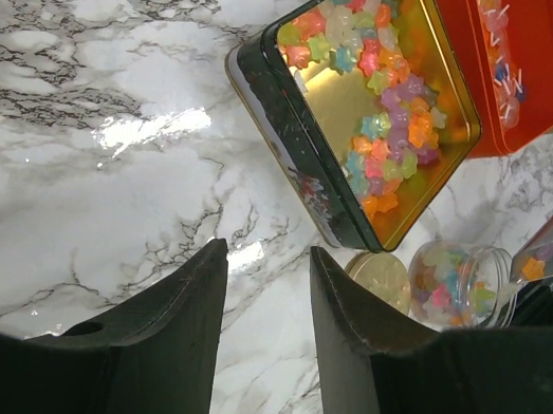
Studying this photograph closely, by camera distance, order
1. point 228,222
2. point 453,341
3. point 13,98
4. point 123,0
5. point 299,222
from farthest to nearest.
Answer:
point 299,222 > point 228,222 > point 123,0 > point 13,98 > point 453,341

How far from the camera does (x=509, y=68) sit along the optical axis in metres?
0.48

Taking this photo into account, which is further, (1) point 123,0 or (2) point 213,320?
(1) point 123,0

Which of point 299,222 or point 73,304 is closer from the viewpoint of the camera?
point 73,304

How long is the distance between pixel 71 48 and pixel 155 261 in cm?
12.6

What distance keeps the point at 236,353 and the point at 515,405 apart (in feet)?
0.87

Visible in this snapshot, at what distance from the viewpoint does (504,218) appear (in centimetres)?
49.8

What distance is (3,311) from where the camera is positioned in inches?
7.97

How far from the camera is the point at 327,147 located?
253 millimetres

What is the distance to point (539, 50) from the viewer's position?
1.559 ft

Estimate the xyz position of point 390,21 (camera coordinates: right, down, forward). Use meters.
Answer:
(0.097, -0.158, 0.347)

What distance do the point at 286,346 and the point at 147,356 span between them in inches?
9.93

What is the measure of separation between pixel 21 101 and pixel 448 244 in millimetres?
356

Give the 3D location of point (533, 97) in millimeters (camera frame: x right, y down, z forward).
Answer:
(315, -134, 496)

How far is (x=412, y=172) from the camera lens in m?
0.36

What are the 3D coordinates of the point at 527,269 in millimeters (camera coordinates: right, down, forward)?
(208, 52, 338)

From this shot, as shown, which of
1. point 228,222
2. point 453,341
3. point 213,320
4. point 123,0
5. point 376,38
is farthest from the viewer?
point 376,38

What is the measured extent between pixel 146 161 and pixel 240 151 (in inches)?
2.54

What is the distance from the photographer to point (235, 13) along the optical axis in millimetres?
277

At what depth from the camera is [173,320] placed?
0.268ft

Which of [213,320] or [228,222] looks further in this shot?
[228,222]

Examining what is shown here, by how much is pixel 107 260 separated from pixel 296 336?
15.0 cm

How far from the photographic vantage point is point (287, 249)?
303mm
